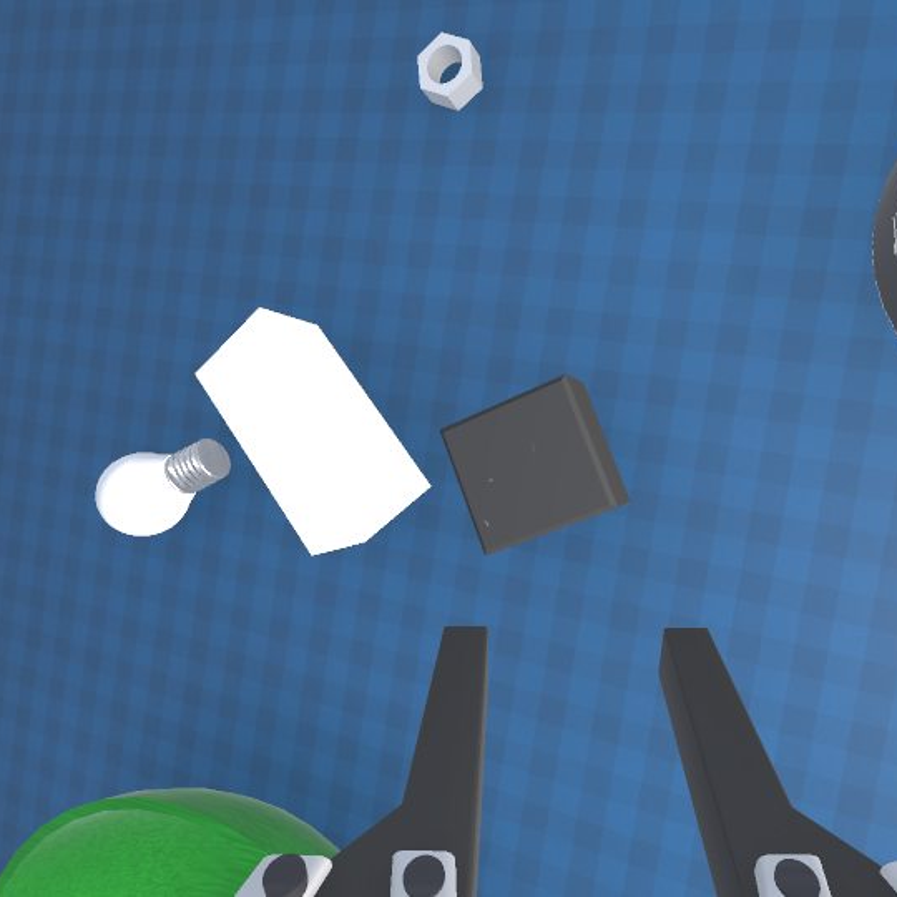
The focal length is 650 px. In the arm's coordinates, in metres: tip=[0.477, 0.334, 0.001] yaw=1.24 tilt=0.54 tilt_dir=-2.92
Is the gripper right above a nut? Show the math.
Nut: at (439, 62)
Spot straight below the gripper: (628, 579)
Gap right in the picture ≈ -0.053 m
Gap up in the picture ≈ 0.148 m
Picture right, in the arm's axes = (cos(yaw), sin(yaw)) = (cos(1.24), sin(1.24)) = (0.325, 0.946)
Picture up, in the arm's axes = (-sin(yaw), cos(yaw)) = (-0.946, 0.325)
Move = gap right · picture right + gap up · picture up = -0.053 · (0.325, 0.946) + 0.148 · (-0.946, 0.325) = (-0.157, -0.002) m
New position = tip + move = (0.477, 0.334) + (-0.157, -0.002) = (0.320, 0.332) m
Length of the move = √((-0.157)² + (-0.002)²) = 0.157 m
Lined up (within 0.02 m)? 0.157 ≥ 0.02, so no
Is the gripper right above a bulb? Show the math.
Bulb: at (158, 485)
Spot straight below the gripper: (628, 579)
Gap right in the picture ≈ -0.139 m
Gap up in the picture ≈ 0.024 m
Picture right, in the arm's axes = (cos(yaw), sin(yaw)) = (cos(1.24), sin(1.24)) = (0.325, 0.946)
Picture up, in the arm's axes = (-sin(yaw), cos(yaw)) = (-0.946, 0.325)
Move = gap right · picture right + gap up · picture up = -0.139 · (0.325, 0.946) + 0.024 · (-0.946, 0.325) = (-0.068, -0.124) m
New position = tip + move = (0.477, 0.334) + (-0.068, -0.124) = (0.409, 0.210) m
Length of the move = √((-0.068)² + (-0.124)²) = 0.141 m
Lined up (within 0.02 m)? 0.141 ≥ 0.02, so no
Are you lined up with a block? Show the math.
Block: at (534, 464)
Spot straight below the gripper: (628, 579)
Gap right in the picture ≈ -0.019 m
Gap up in the picture ≈ 0.031 m
Picture right, in the arm's axes = (cos(yaw), sin(yaw)) = (cos(1.24), sin(1.24)) = (0.325, 0.946)
Picture up, in the arm's axes = (-sin(yaw), cos(yaw)) = (-0.946, 0.325)
Move = gap right · picture right + gap up · picture up = -0.019 · (0.325, 0.946) + 0.031 · (-0.946, 0.325) = (-0.036, -0.008) m
New position = tip + move = (0.477, 0.334) + (-0.036, -0.008) = (0.441, 0.326) m
Length of the move = √((-0.036)² + (-0.008)²) = 0.037 m
Lined up (within 0.02 m)? 0.037 ≥ 0.02, so no
